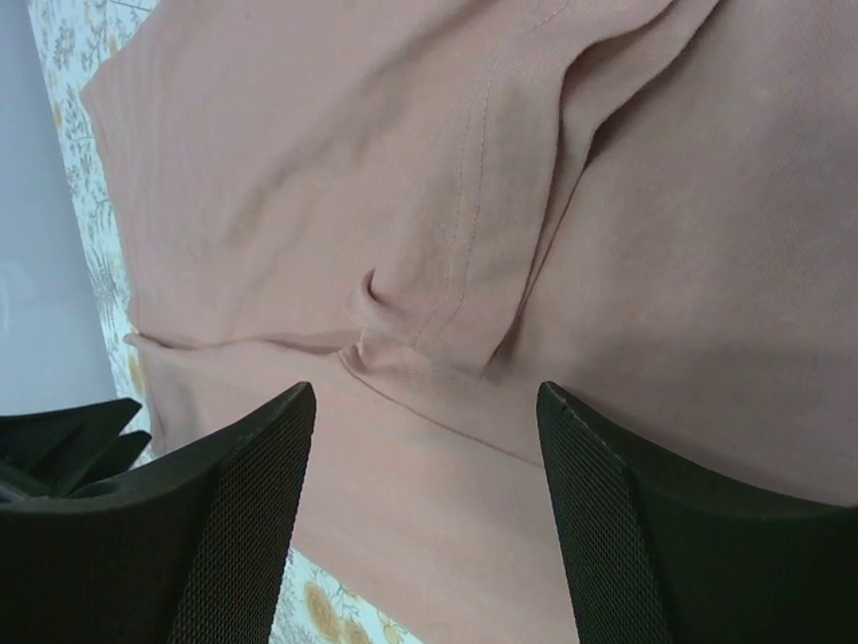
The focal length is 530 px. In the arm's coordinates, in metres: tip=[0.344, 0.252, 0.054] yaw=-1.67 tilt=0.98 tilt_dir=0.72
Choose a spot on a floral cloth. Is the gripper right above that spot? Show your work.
Floral cloth: pixel (319, 611)
Going straight down, the gripper lands at: (507, 366)
Gap right in the image ≈ -0.146 m
Gap up in the image ≈ -0.206 m
Image right, in the arm's axes = (cos(yaw), sin(yaw)) = (cos(-1.67), sin(-1.67)) = (-0.099, -0.995)
Image up, in the arm's axes = (-sin(yaw), cos(yaw)) = (0.995, -0.099)
Move = gap right · image right + gap up · image up = -0.146 · (-0.099, -0.995) + (-0.206) · (0.995, -0.099) = (-0.191, 0.166) m
Target = tip + move = (0.344, 0.252) + (-0.191, 0.166) = (0.153, 0.418) m
Length of the move = √((-0.191)² + 0.166²) = 0.253 m
Lined up (within 0.02 m)? 0.253 ≥ 0.02, so no
